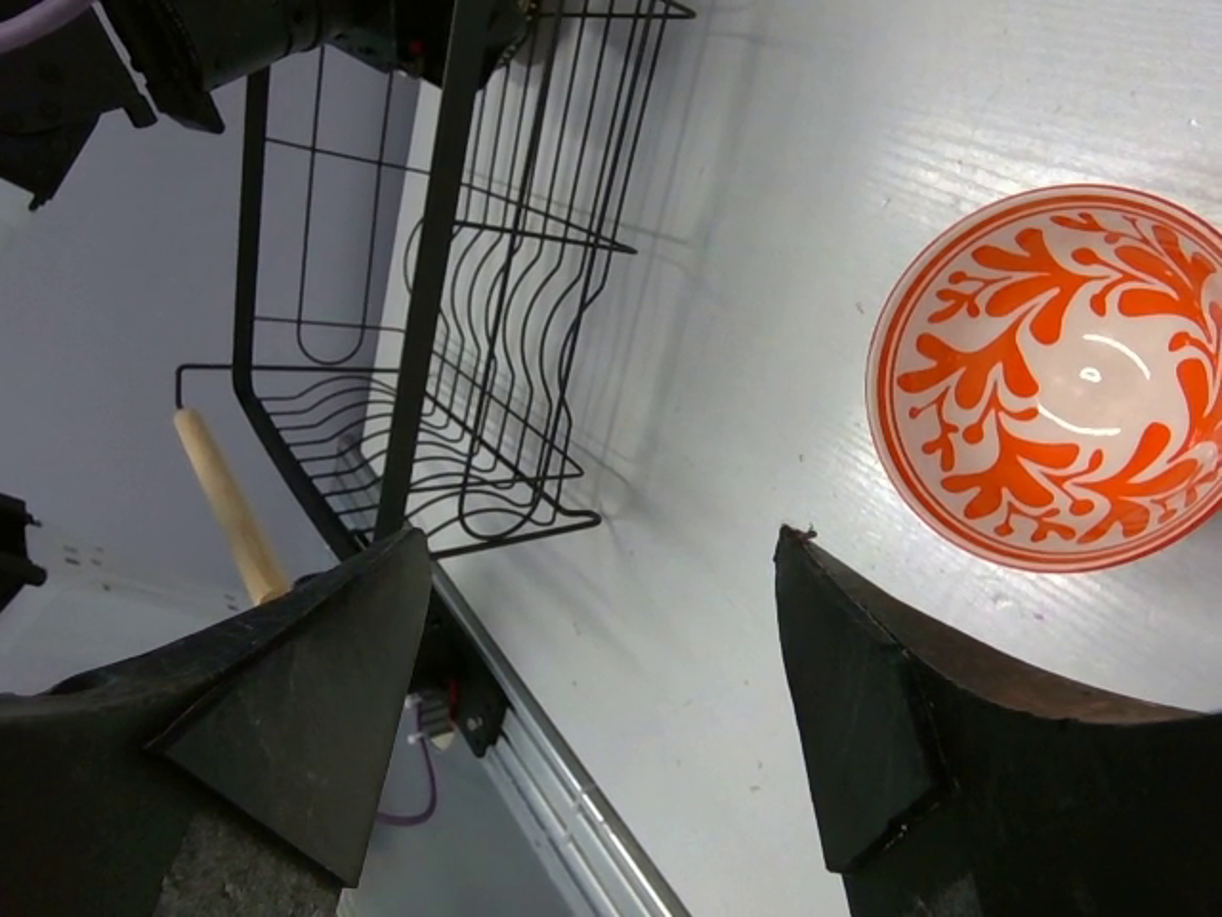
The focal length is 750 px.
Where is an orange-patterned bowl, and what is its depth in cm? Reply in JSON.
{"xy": [1045, 383], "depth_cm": 26.2}
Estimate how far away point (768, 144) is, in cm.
36.6
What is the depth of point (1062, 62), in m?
0.27
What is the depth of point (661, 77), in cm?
42.0
